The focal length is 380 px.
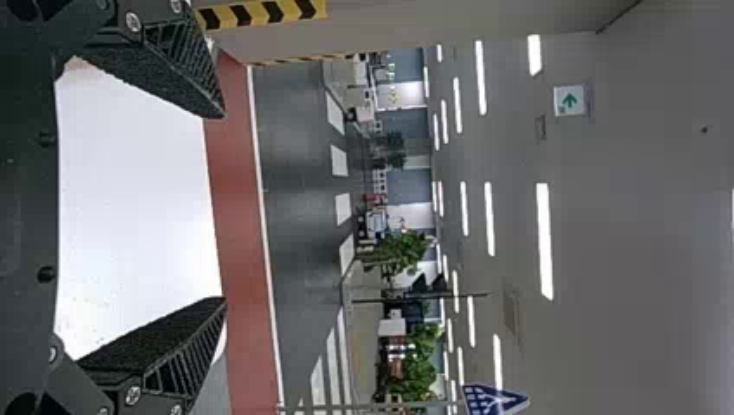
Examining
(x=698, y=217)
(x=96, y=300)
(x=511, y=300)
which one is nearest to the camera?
(x=96, y=300)

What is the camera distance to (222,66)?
259.8 cm

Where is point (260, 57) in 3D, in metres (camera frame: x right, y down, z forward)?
(-0.830, -1.097, 2.770)

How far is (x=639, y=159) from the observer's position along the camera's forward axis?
94.20 inches

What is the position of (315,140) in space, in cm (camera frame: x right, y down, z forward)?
(-82.6, -94.8, 548.2)

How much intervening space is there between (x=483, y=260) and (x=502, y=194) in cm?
191.4

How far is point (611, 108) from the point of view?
265.3 cm

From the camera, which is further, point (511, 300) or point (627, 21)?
point (511, 300)

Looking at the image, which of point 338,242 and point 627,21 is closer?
point 627,21

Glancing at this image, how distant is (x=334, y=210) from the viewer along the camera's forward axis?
6.548 m

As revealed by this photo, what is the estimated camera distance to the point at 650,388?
8.070 ft

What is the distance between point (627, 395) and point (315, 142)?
14.721 ft

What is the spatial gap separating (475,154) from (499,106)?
194.6cm

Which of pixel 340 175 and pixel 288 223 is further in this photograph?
pixel 340 175

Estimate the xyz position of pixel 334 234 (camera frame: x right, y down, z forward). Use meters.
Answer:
(-0.637, 0.481, 6.372)

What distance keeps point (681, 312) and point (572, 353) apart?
5.553 ft

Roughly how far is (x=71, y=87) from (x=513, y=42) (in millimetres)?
5070

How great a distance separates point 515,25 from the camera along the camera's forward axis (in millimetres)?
2537

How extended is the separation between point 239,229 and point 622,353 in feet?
9.679

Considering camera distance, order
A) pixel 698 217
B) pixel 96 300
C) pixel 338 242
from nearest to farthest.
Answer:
1. pixel 96 300
2. pixel 698 217
3. pixel 338 242

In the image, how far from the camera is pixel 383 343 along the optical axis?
38.236 ft

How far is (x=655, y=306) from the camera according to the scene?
7.698ft

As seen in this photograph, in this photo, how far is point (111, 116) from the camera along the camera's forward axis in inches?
17.29
